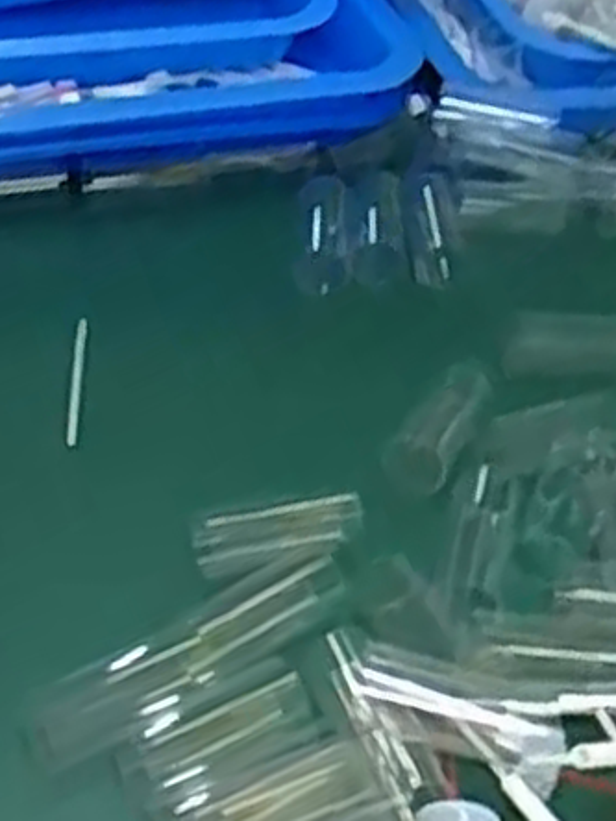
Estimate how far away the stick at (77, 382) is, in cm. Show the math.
Edge pixels: (83, 317), (69, 448)
True size ≈ 4.5 cm
Size in pixels = √((83 − 69)² + (448 − 317)²) = 132 px
Focal length ≈ 1320 px
Distance = focal length × true size ÷ size in pixels = 1320 × 4.5 ÷ 132 = 45.0 cm
